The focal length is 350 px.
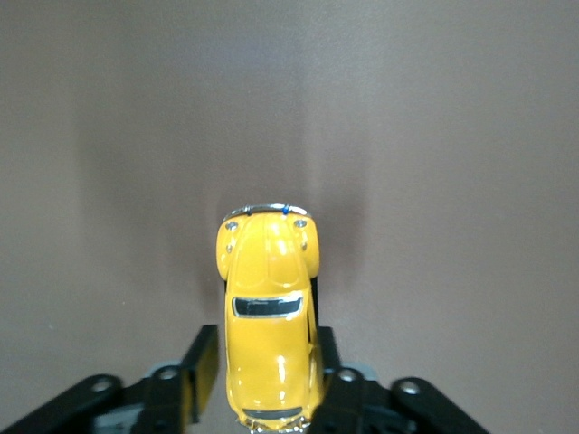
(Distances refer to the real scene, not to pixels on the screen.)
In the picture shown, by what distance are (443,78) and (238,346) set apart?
154 mm

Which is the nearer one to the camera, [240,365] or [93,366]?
[240,365]

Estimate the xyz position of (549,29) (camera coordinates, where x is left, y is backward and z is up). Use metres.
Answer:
(-0.121, -0.163, 0.089)

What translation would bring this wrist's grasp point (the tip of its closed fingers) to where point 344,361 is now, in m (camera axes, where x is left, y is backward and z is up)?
(-0.038, -0.015, -0.013)

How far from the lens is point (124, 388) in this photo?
0.376 ft

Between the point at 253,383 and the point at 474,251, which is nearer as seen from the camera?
the point at 253,383

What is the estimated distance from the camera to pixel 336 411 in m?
0.091

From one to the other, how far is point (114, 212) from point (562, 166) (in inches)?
8.64

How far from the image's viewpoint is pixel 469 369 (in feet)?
0.589

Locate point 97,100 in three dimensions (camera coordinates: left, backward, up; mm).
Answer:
(92, -164, 56)

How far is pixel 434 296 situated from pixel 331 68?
12.2 cm

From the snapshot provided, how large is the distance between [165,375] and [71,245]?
0.095 meters

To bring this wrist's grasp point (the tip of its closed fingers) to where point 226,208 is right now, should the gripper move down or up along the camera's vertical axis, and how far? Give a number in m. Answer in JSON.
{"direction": "up", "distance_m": 0.065}

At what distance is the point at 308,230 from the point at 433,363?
98mm

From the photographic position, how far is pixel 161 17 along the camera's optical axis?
16.0 cm

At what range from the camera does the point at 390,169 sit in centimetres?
16.9

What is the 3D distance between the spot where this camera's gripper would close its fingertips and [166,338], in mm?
54

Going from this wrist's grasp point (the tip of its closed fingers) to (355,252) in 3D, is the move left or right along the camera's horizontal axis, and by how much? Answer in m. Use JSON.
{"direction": "right", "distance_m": 0.042}

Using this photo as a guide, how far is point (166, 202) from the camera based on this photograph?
0.169 m

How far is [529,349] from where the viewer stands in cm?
17.9

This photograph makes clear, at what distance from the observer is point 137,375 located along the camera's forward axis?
0.582ft

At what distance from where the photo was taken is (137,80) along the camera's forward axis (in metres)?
0.163

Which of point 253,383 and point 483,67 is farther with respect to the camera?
point 483,67

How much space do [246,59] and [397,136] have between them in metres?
0.080

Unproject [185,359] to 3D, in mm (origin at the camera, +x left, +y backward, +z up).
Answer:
(39, -128, -52)
